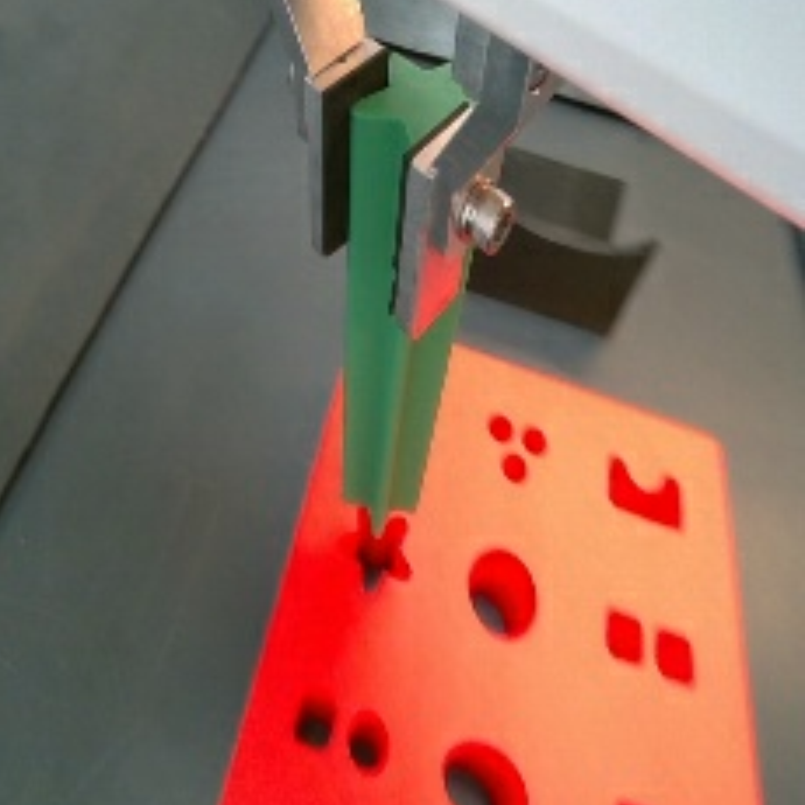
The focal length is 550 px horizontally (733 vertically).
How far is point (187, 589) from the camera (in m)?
0.32
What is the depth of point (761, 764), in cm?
29.6
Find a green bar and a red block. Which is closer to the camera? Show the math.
Green bar: at (393, 383), depth ≈ 17.6 cm
Red block: at (544, 645), depth ≈ 26.8 cm
Depths: 17.6 < 26.8
Closer to the camera: green bar
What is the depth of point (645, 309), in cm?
44.3
